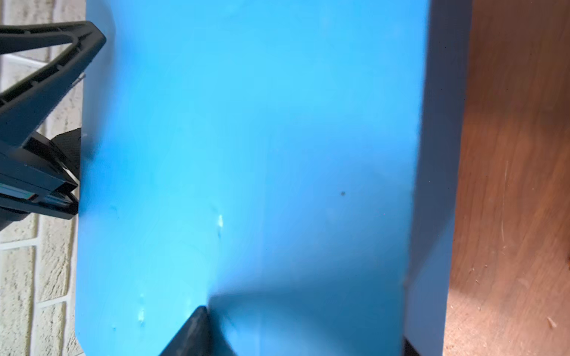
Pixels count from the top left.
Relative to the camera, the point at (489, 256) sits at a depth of 19.1 centimeters.
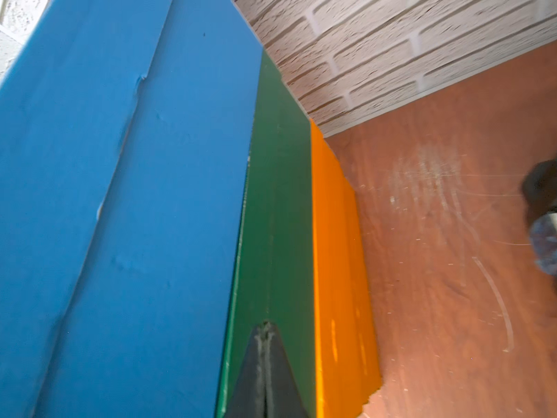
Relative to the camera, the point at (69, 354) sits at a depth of 8.2 centimeters.
